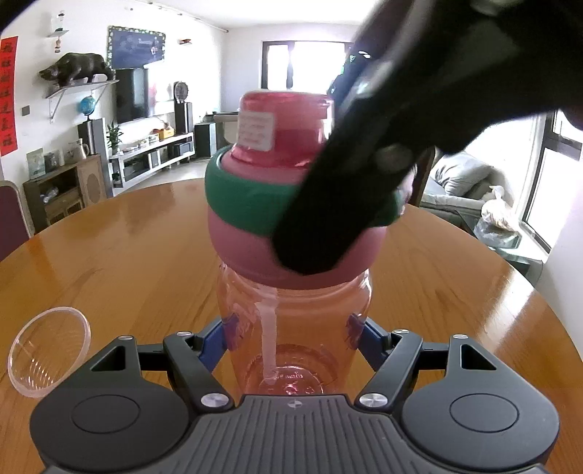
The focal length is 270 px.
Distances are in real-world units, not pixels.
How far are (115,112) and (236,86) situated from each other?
2.874 metres

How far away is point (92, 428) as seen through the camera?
0.042 meters

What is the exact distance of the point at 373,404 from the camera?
0.061m

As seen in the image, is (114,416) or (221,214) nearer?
(114,416)

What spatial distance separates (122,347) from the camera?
81mm

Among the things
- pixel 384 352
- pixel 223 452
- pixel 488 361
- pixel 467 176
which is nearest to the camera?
pixel 223 452

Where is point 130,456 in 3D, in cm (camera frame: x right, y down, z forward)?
(-3.3, 4.1, 3.9)

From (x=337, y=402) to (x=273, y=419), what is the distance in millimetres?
17

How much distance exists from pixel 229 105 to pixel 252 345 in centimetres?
616.5

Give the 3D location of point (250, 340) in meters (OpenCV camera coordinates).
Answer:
(-0.016, 0.032, 0.104)

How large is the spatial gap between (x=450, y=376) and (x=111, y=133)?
414.0 cm

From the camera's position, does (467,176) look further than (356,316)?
Yes

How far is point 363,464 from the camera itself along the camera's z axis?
0.042 m

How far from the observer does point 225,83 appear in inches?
195.67

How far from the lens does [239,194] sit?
81 millimetres

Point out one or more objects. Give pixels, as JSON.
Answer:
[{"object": "pink bottle", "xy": [295, 321]}]

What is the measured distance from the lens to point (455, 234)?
475 millimetres

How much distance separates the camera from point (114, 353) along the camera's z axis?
79 millimetres
